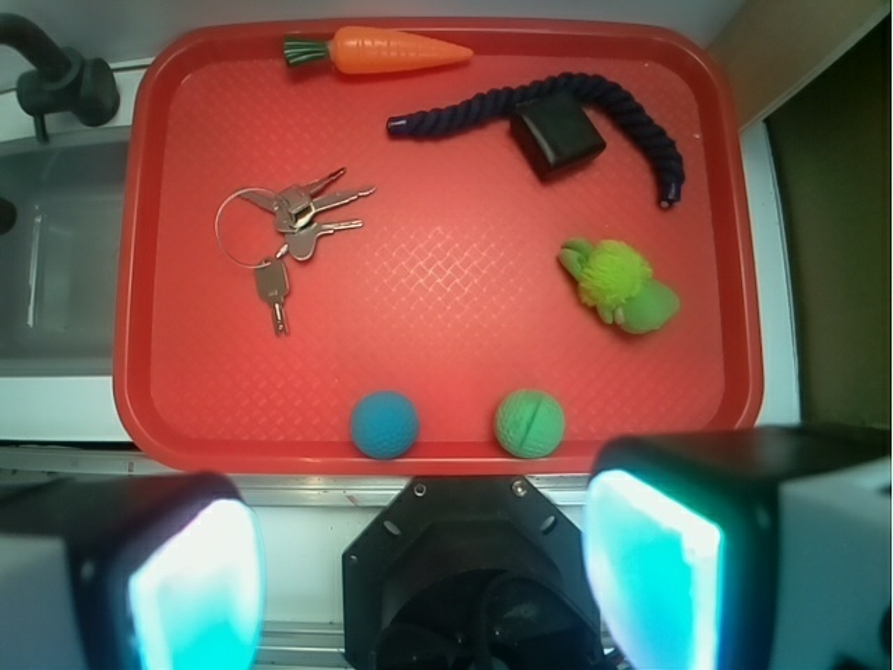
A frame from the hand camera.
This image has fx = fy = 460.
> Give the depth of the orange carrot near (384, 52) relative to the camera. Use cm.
29.4 cm or so.
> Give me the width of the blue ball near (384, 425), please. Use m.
Something like 0.039 m.
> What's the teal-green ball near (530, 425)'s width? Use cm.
3.9 cm, roughly.
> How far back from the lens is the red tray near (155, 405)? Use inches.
I'd say 11.5 in.
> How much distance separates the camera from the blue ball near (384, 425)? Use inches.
I'd say 10.3 in.
